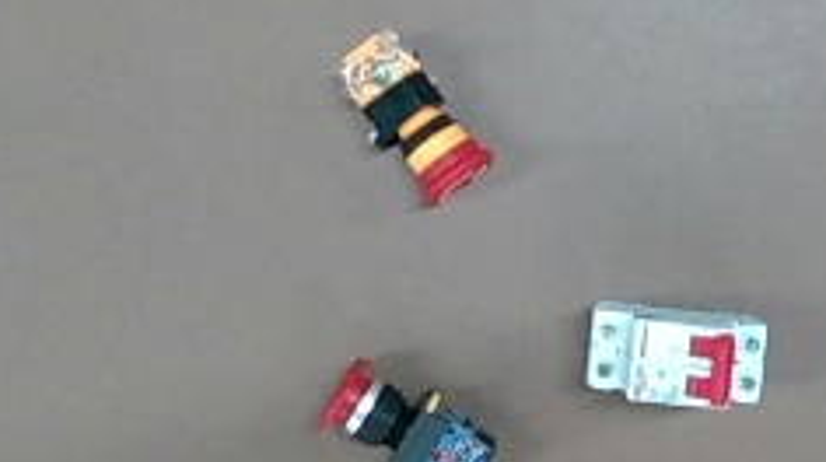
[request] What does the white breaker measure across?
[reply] A gripper closing on the white breaker needs an opening of about 4.2 cm.
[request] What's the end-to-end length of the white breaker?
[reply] Judging from the image, the white breaker is about 7.9 cm long.
